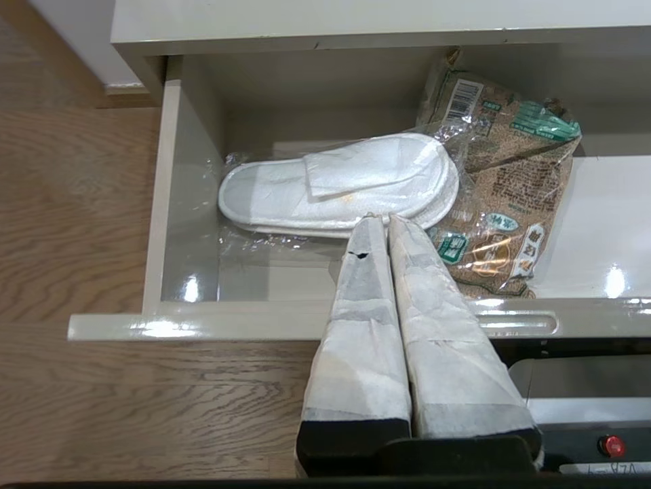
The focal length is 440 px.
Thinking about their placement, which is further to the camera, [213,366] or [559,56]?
[213,366]

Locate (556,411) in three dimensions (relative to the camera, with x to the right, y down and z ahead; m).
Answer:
(0.324, 0.235, 0.594)

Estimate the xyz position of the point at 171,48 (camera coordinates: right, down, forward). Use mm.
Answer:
(-132, -170, 390)

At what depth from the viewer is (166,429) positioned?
868mm

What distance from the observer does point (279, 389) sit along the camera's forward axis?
0.87 m

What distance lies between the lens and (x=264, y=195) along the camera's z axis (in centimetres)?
51.9

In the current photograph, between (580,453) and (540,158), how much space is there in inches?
16.08

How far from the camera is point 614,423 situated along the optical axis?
22.97 inches

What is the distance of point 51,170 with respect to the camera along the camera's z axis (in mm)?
1052

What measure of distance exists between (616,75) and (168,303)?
52.9 cm

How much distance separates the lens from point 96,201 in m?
1.02

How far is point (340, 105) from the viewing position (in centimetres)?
57.0

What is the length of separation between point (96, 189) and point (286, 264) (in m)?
0.70

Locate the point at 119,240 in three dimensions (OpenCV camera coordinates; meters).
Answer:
(-0.450, -0.008, 0.988)

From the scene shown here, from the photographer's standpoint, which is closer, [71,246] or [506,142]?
[506,142]

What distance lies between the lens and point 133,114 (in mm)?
1073

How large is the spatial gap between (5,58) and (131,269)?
688mm

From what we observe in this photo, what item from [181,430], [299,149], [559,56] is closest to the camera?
[559,56]

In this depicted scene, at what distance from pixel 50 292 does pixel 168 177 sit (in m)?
0.73

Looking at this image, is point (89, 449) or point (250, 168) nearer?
point (250, 168)

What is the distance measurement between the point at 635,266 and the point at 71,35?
40.88 inches

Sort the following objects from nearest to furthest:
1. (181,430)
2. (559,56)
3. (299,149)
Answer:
(559,56) → (299,149) → (181,430)

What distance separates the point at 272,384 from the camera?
34.41 inches
